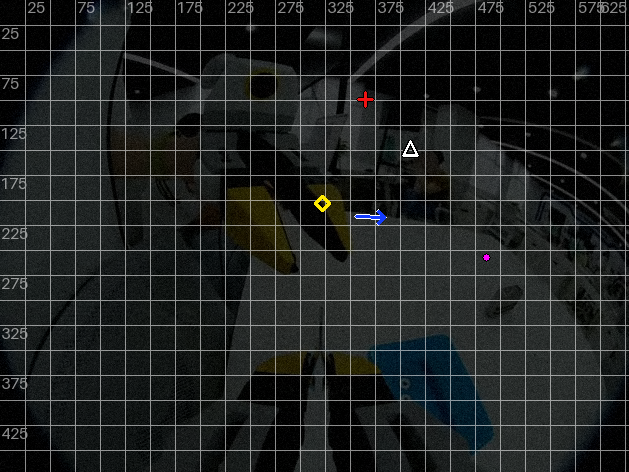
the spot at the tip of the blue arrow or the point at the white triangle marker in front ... the spot at the tip of the blue arrow
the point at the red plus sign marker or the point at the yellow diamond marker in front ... the point at the yellow diamond marker
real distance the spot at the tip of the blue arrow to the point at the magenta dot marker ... 44.6 cm
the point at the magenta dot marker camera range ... 59.7 cm
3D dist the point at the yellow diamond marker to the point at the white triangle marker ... 262.7 cm
